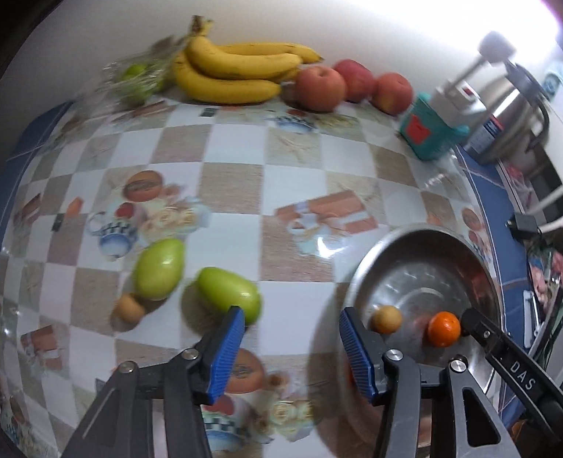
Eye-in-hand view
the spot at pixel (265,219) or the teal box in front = the spot at pixel (265,219)
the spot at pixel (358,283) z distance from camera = 16 centimeters
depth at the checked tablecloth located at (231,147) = 24 centimeters
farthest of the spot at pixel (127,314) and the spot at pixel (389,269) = the spot at pixel (389,269)
